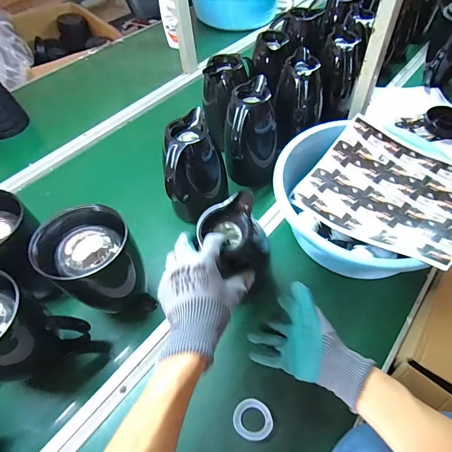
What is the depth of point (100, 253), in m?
0.465
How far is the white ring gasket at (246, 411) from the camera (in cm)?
49.7
